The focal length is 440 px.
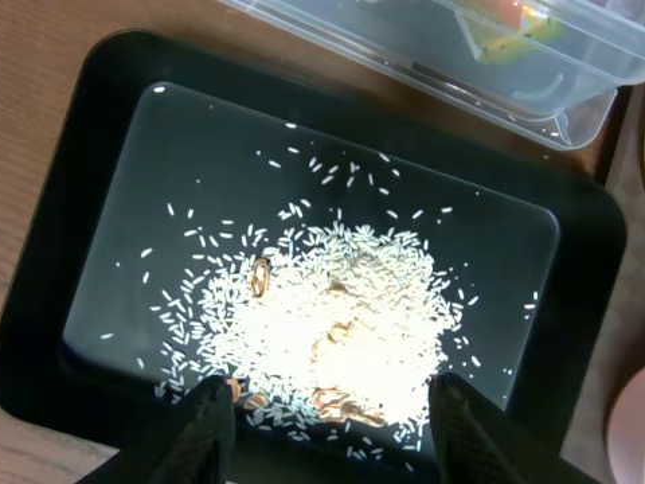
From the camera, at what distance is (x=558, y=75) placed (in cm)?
20.7

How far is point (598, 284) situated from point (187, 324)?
0.707ft

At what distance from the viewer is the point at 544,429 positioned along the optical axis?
0.224m

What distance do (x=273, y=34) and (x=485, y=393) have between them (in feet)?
0.767

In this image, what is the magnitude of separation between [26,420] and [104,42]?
0.554ft

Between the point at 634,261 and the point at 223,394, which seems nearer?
the point at 223,394

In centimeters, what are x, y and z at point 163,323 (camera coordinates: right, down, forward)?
(-8.6, 4.4, 23.7)

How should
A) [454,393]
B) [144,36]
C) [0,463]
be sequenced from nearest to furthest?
[454,393], [144,36], [0,463]

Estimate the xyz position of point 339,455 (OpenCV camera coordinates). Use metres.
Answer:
(0.009, 0.118, 0.242)

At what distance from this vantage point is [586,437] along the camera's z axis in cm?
24.8

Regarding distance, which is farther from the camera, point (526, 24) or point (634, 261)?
point (634, 261)

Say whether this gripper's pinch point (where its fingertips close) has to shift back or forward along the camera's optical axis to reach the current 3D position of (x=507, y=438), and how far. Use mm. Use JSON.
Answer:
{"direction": "back", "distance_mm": 30}

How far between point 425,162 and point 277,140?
3.22 inches

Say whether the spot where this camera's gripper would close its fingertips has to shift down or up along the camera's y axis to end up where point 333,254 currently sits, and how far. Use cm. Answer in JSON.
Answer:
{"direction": "up", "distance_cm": 2.7}

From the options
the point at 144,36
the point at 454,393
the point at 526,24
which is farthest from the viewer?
the point at 144,36

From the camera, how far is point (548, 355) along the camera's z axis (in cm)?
23.4

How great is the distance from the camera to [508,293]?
24.6 cm

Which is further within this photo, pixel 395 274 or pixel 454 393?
pixel 395 274

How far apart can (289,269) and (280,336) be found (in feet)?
0.121

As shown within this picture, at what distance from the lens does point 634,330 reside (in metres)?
0.249

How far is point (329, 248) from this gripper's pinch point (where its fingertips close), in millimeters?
148

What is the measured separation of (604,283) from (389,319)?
109mm

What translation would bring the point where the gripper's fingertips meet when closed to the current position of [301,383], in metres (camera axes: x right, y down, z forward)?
(-0.011, 0.044, 0.144)

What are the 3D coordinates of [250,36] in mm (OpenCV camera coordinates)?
(-40, -113, 240)

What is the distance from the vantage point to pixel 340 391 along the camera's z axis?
9.43 inches

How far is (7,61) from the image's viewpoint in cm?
23.6

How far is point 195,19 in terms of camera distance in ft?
0.785
